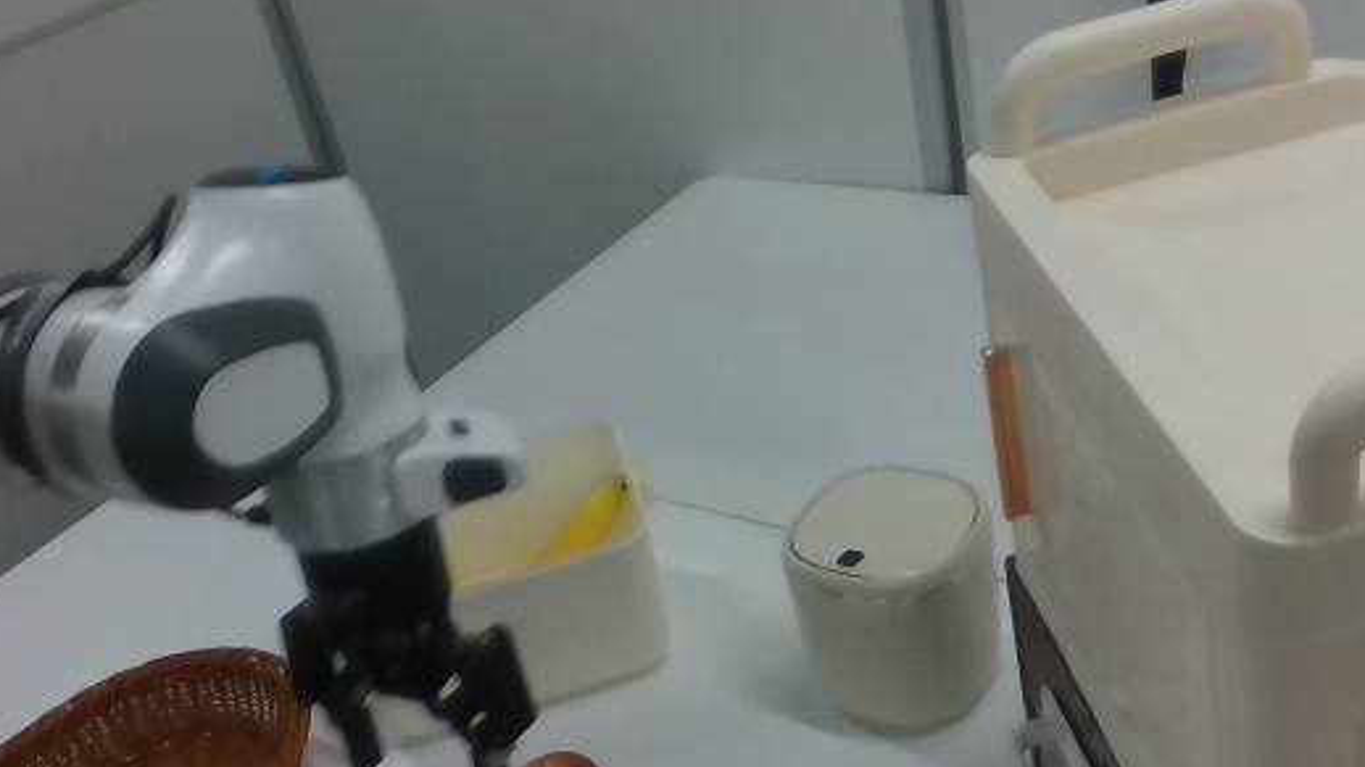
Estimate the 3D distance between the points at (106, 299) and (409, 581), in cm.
20.2
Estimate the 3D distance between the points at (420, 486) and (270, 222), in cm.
14.9
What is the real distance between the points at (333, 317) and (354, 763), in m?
0.289
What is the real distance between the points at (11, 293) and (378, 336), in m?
0.169
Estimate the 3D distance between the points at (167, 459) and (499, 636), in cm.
21.3
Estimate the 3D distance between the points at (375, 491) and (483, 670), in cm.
10.9
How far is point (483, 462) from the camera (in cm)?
79.2
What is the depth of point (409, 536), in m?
0.807
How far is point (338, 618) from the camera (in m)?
0.807
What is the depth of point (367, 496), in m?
0.771
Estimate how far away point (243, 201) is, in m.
0.710
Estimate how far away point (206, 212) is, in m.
0.714
